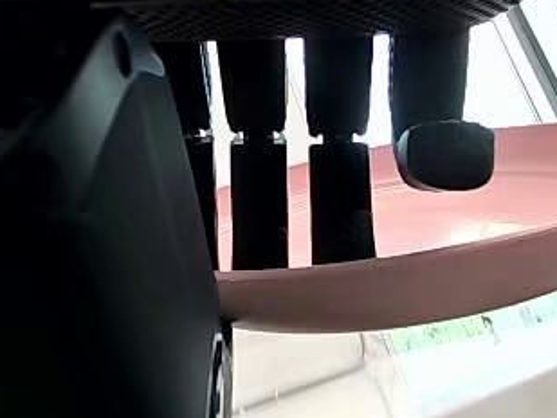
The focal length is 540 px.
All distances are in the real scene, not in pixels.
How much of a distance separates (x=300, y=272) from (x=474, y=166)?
1.88 inches

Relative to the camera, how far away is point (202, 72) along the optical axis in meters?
0.114

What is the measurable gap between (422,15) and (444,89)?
2.9 cm

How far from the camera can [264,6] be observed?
2.92 inches

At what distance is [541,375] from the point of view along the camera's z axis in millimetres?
373

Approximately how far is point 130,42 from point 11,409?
37mm

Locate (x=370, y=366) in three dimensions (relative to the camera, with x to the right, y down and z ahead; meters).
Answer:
(0.132, 0.223, 0.777)

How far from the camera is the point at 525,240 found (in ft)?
0.305

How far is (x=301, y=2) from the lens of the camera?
7.5cm

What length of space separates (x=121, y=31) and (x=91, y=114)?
13 mm

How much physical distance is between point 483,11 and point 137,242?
0.063 meters

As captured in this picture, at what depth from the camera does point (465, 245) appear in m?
0.092

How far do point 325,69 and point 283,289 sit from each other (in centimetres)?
5.0

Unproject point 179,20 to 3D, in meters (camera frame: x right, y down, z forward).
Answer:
(-0.014, -0.027, 0.076)

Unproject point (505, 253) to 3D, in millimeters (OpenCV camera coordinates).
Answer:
(39, 8, 93)

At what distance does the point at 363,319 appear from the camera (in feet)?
0.327

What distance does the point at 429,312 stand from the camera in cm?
9.9

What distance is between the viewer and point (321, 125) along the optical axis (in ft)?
0.437
